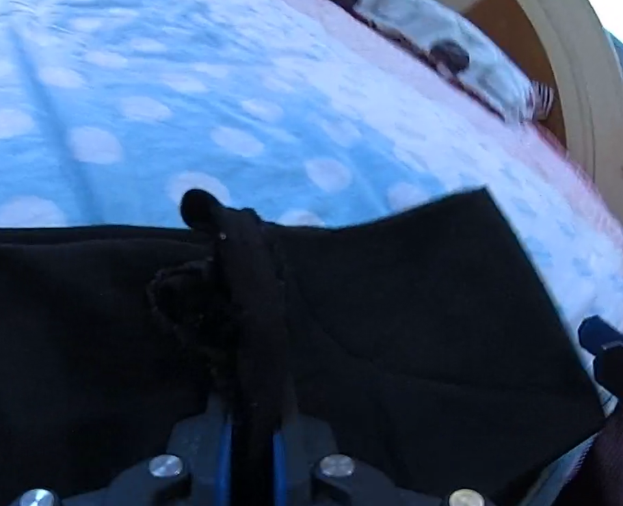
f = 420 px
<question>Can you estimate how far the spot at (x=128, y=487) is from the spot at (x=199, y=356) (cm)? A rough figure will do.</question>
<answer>My estimate is 7 cm.</answer>
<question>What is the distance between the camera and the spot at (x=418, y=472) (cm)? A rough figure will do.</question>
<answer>I'd say 14 cm.</answer>
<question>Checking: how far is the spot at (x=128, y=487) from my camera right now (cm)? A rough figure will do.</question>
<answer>Depth: 7 cm.</answer>
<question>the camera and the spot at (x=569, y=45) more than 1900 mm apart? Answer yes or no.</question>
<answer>No</answer>
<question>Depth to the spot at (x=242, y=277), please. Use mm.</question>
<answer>132 mm.</answer>
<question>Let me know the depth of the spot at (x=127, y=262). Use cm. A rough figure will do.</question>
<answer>Close to 14 cm.</answer>
